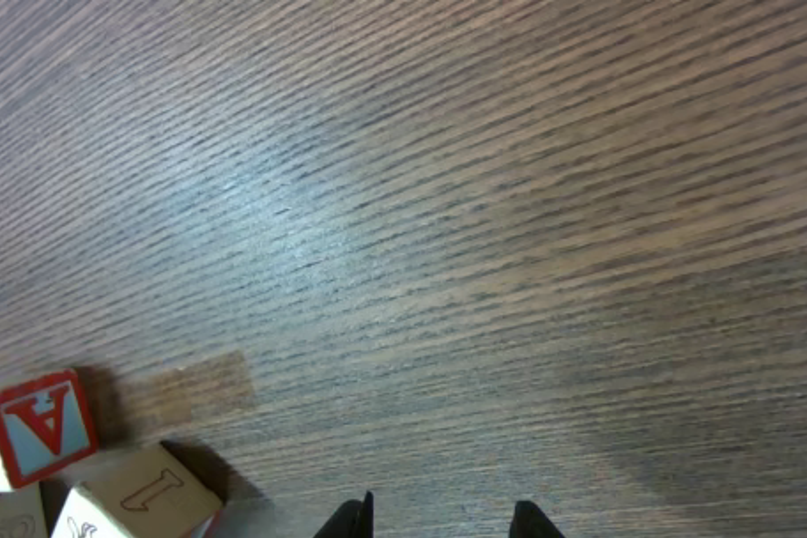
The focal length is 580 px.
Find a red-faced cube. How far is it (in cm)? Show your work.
Pixel: (11, 434)
Opposite edges: (2, 391), (23, 486)
Apparent span = √((23 - 2)² + (486 - 391)²) = 97 px
Physical span ≈ 2.8 cm
Depth = focal length · physical span / apparent span = 580 · 2.8 / 97 = 16.7 cm
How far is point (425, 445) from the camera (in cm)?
14.6
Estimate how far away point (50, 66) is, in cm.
16.0
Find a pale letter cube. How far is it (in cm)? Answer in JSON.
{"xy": [137, 519], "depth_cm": 15.4}
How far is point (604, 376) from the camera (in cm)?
12.6
